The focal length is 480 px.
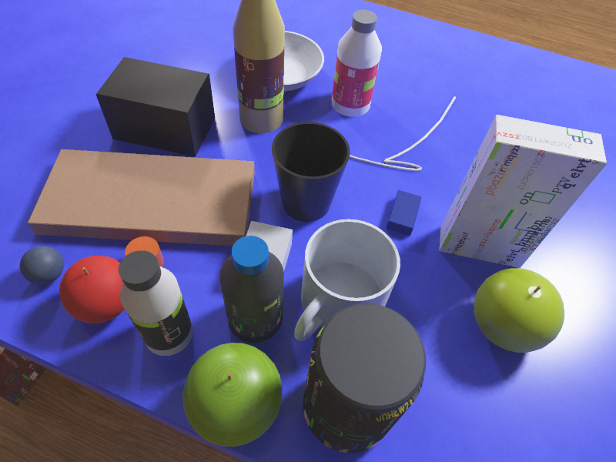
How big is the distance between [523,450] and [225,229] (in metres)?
0.363

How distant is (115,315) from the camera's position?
18.24 inches

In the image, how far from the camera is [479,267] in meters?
0.546

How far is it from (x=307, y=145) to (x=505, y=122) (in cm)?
21.7

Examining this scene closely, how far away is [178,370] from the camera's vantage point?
18.07 inches

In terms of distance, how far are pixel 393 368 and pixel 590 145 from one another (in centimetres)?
26.5

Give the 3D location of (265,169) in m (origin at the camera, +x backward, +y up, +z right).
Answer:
(-0.612, 0.079, -0.055)

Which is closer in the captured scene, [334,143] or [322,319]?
[322,319]

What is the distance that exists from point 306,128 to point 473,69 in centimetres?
37.1

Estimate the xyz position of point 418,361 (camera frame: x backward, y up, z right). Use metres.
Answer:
(-0.333, -0.091, 0.077)

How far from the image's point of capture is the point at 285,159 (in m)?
0.551

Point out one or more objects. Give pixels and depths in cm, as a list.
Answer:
- ball (41, 265): 47.5 cm
- box (519, 189): 45.0 cm
- jar (362, 376): 32.4 cm
- cup (309, 159): 56.8 cm

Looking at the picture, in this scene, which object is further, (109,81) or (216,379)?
(109,81)

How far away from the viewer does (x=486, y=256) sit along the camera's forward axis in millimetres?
543

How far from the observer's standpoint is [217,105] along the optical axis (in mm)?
675

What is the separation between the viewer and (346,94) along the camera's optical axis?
64.8 centimetres

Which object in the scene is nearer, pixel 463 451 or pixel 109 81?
pixel 463 451

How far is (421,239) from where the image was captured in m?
0.563
